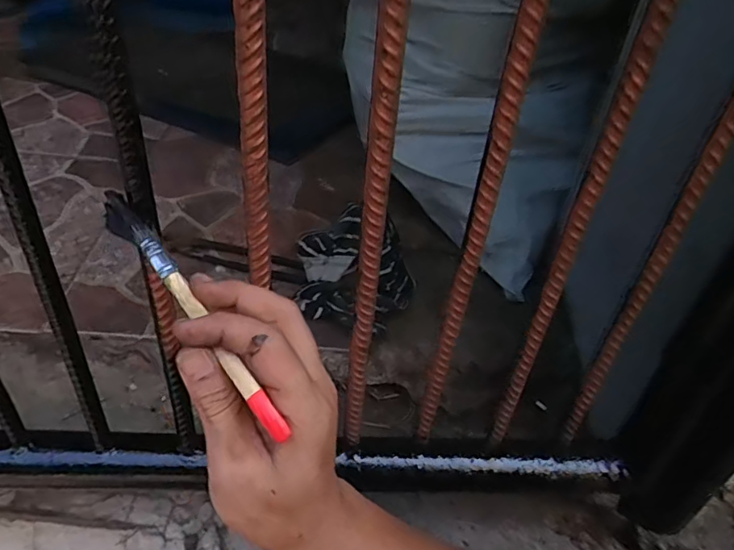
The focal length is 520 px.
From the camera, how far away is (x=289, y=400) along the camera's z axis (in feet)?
0.768

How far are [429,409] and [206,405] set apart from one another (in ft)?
0.685

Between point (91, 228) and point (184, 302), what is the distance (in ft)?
2.056

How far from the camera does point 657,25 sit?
0.238m

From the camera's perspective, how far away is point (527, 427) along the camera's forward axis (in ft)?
2.325

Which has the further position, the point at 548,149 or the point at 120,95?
the point at 548,149

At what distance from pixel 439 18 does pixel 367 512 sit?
2.242 ft

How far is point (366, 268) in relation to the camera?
31.5cm

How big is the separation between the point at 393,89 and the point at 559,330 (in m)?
0.532

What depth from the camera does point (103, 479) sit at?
41.5 cm

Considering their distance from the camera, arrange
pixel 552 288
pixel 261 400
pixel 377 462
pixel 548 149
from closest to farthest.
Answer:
pixel 261 400 < pixel 552 288 < pixel 377 462 < pixel 548 149

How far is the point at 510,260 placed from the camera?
30.12 inches

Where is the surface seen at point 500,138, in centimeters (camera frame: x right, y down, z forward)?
(6.8, -7.0, 26.7)

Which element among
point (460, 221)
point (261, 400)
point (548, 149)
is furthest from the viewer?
point (460, 221)

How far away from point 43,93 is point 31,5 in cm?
42.4

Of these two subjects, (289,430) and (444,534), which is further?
(444,534)

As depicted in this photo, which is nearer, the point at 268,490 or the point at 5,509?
the point at 268,490

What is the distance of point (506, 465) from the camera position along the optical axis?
1.459ft

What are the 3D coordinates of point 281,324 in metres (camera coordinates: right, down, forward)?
(-0.041, 0.024, 0.254)

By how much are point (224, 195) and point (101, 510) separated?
1.768 feet

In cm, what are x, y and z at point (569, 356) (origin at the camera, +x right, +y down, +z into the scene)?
(27.1, 10.8, 69.9)

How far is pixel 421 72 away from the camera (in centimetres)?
80.7

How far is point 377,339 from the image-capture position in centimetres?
66.6
